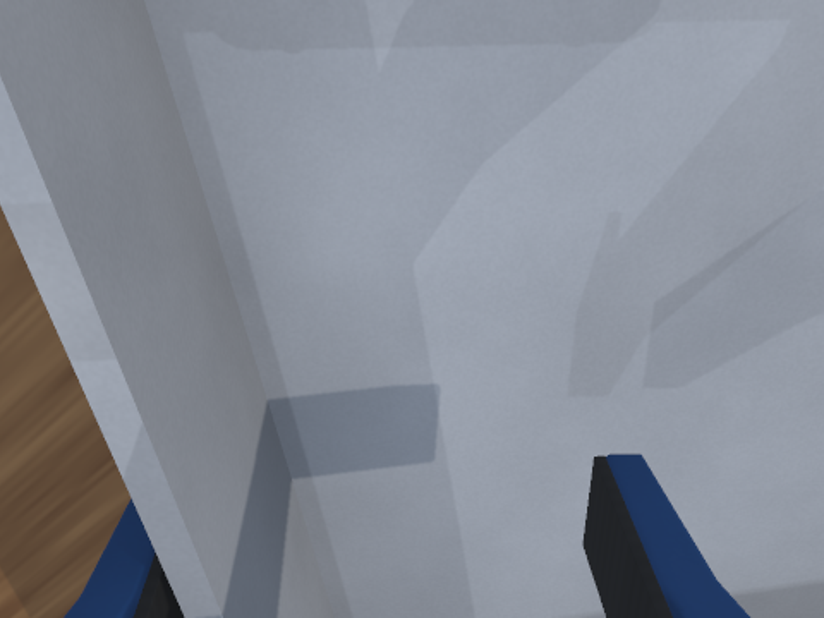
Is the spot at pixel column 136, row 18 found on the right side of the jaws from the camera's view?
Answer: No.
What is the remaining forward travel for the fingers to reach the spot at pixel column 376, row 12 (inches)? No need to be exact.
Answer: 1
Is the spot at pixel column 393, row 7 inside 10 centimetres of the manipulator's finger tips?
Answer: Yes.
